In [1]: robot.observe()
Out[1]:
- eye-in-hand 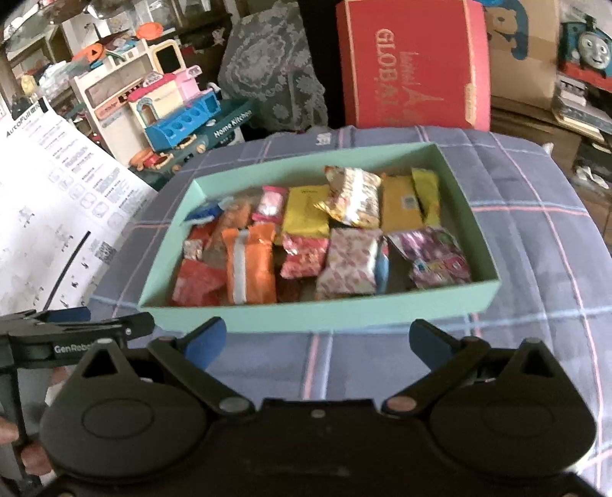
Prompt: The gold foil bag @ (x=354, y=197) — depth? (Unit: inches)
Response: About 13.0 inches.

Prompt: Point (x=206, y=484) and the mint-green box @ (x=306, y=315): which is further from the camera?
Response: The mint-green box @ (x=306, y=315).

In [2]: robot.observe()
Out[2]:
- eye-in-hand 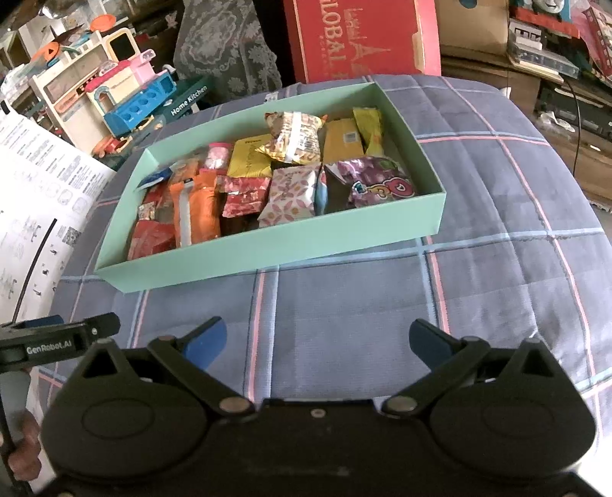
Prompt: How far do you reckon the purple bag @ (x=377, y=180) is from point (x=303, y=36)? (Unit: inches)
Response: About 19.4 inches.

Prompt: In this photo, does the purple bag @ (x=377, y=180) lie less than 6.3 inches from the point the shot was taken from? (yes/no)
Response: No.

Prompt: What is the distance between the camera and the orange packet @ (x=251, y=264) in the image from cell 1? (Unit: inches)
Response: About 11.9 inches.

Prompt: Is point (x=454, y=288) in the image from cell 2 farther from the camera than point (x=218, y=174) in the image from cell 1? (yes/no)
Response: No.

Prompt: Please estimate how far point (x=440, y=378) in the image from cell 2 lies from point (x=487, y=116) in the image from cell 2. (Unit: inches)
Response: About 18.0 inches.

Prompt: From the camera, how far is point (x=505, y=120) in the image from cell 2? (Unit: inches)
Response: About 13.9 inches.

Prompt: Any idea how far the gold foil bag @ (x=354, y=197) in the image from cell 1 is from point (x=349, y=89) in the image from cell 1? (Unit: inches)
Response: About 16.2 inches.

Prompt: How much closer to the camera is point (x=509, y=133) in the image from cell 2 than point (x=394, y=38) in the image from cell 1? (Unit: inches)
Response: 5.7 inches.

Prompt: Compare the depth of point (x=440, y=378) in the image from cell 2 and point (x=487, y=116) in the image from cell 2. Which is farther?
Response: Point (x=487, y=116) in the image from cell 2.

